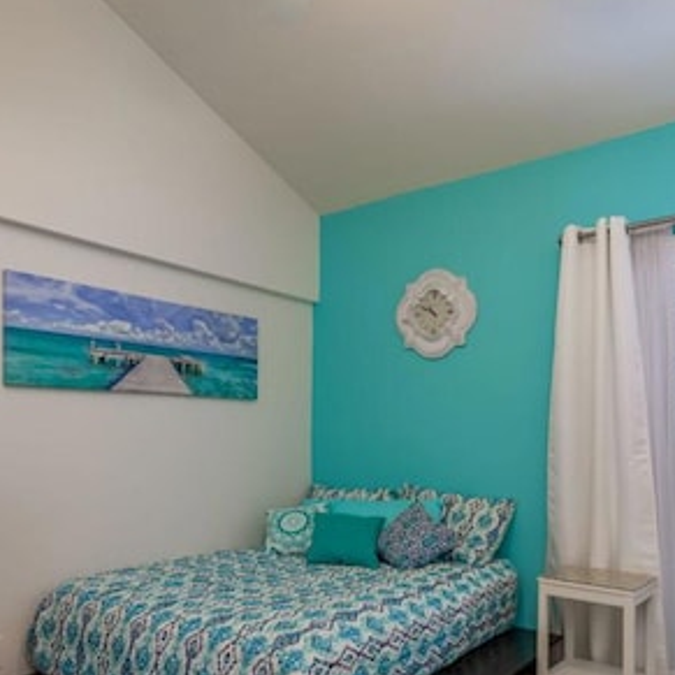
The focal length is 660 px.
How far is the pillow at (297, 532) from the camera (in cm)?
360.7
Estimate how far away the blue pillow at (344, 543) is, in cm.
322.5
